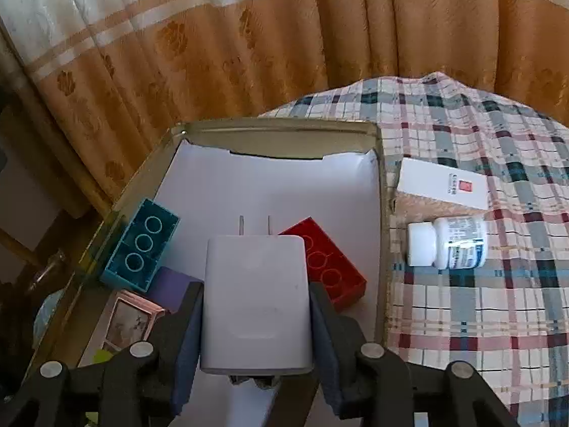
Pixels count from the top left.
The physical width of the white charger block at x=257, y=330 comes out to 3.8cm.
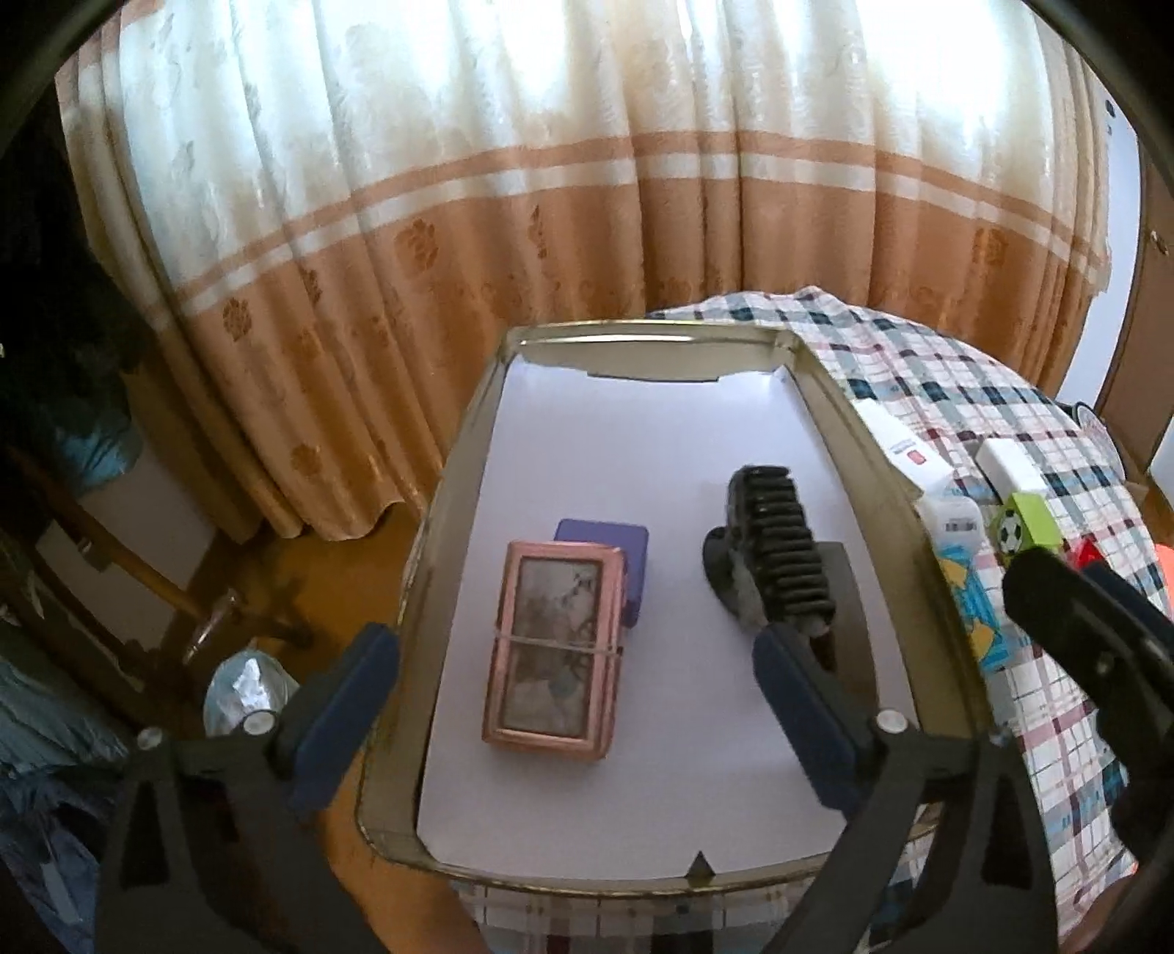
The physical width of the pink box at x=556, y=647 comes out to 4.2cm.
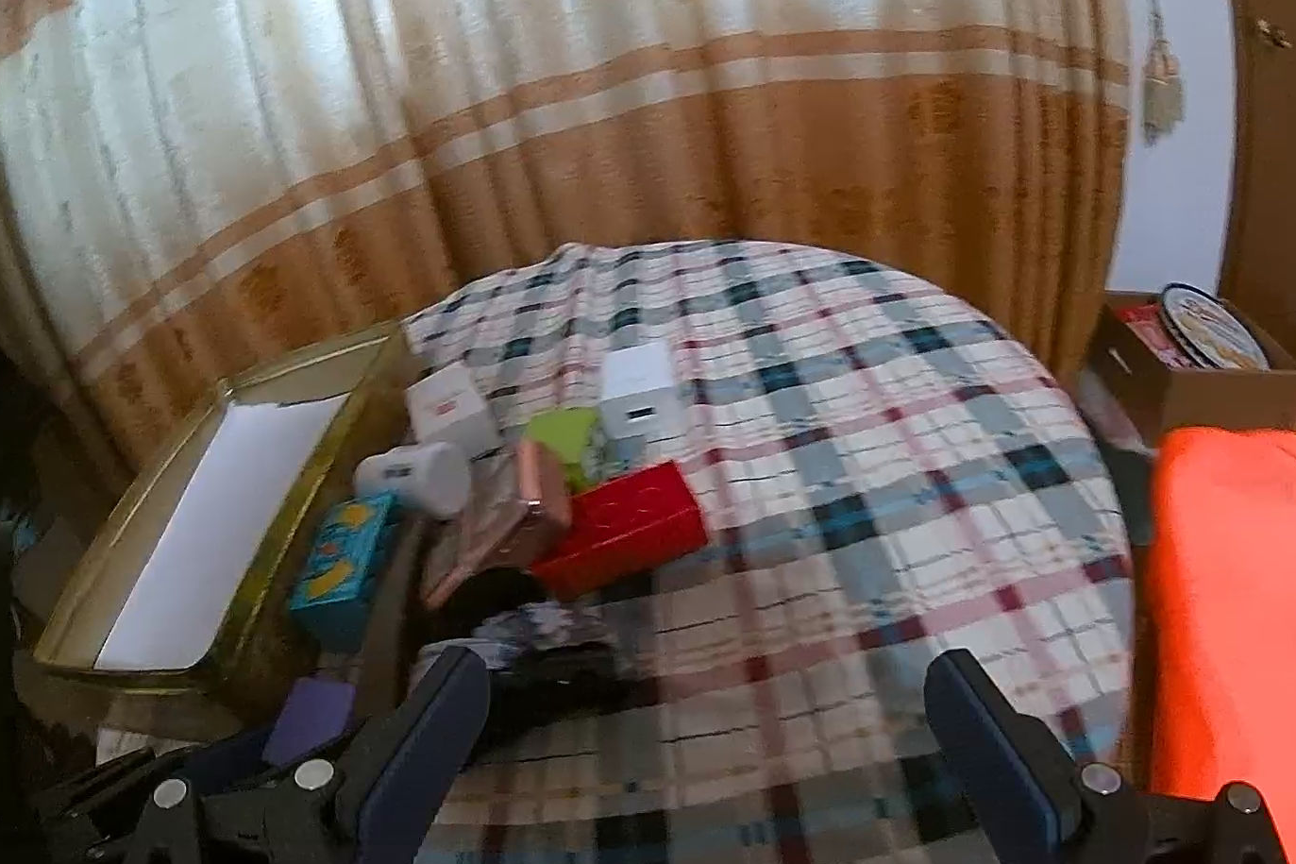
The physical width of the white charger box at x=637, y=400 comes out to 3.6cm.
